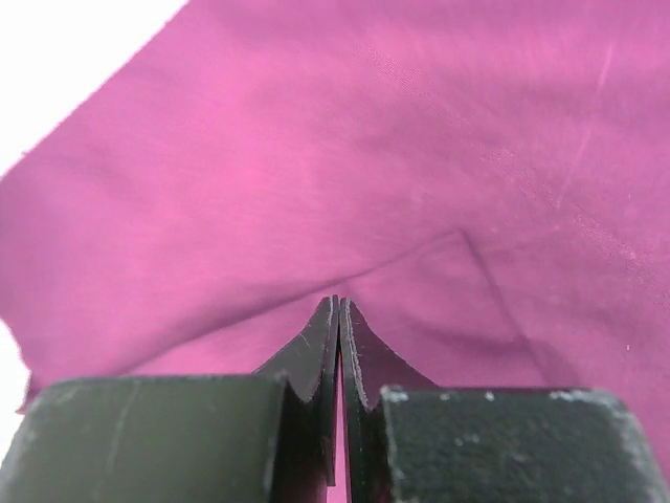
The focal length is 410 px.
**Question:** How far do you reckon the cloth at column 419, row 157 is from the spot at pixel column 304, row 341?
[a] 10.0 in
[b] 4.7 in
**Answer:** b

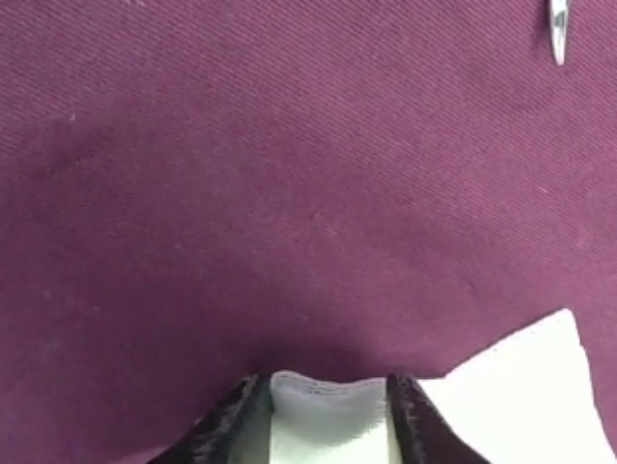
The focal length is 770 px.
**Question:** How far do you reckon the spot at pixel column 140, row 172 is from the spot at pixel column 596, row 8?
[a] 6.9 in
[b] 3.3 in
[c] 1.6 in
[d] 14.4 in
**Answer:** b

